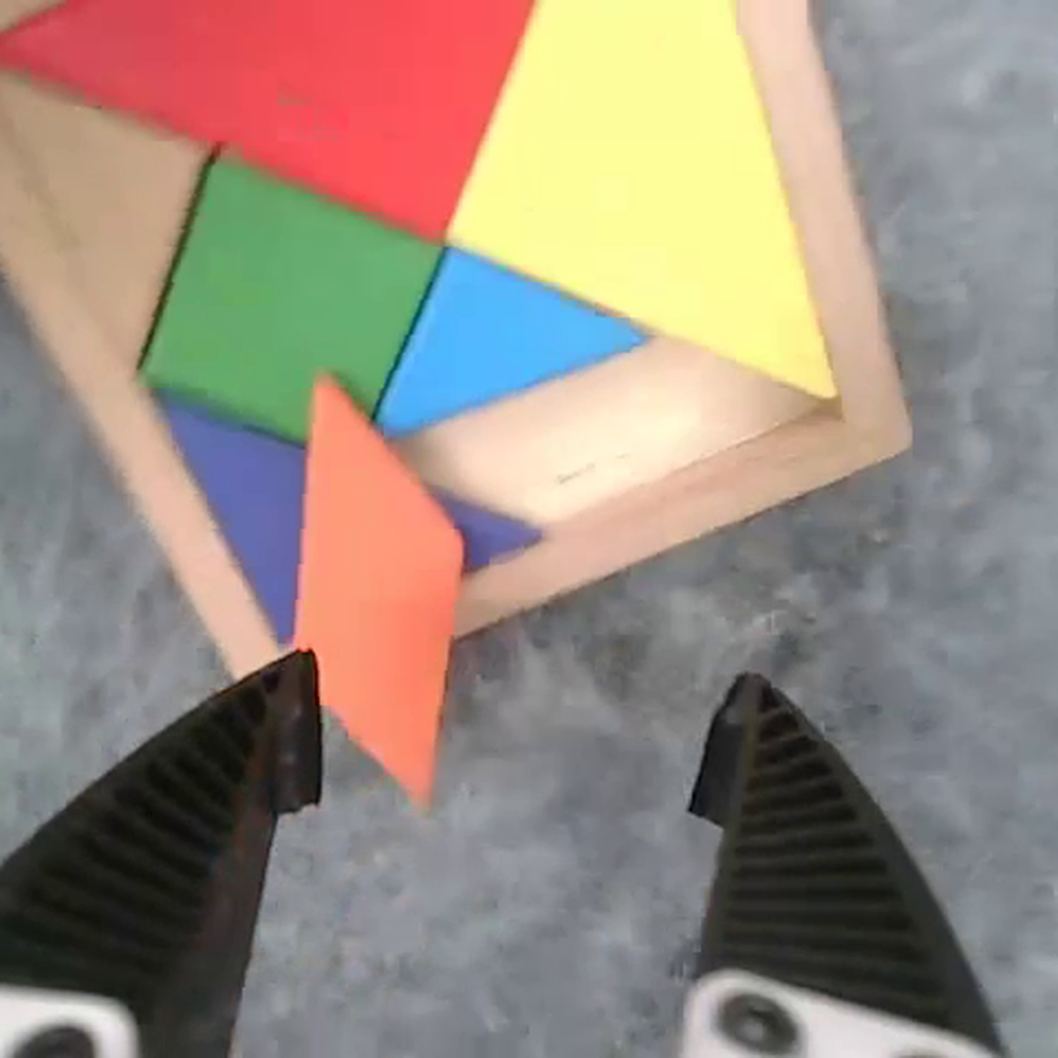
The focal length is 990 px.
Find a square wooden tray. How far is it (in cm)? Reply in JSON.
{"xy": [858, 331], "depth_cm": 15.7}
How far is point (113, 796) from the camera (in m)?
0.099
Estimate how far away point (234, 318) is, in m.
0.148
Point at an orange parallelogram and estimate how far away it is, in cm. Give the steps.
Pixel: (380, 583)
Opposite edges: (298, 586), (456, 598)
Apparent span = sqrt((456 - 298)^2 + (598 - 586)^2) = 158 px
True span ≈ 2.5 cm
Depth = focal length * true span / apparent span = 990 * 2.5 / 158 = 15.7 cm
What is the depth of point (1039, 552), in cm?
18.3
